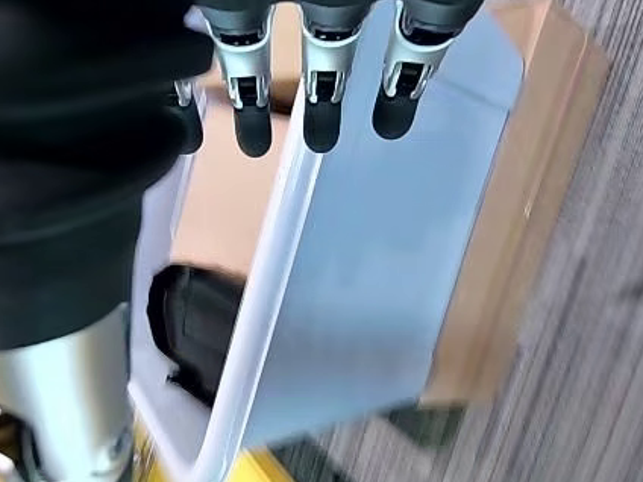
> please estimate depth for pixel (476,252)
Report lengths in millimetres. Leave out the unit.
477
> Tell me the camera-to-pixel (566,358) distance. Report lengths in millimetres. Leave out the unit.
594
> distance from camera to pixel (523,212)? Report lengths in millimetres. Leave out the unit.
522
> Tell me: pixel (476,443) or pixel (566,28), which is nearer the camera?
pixel (566,28)
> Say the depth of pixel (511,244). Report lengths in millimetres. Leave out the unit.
524
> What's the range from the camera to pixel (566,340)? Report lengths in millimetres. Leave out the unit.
596
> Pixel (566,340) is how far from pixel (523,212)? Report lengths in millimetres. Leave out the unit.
182
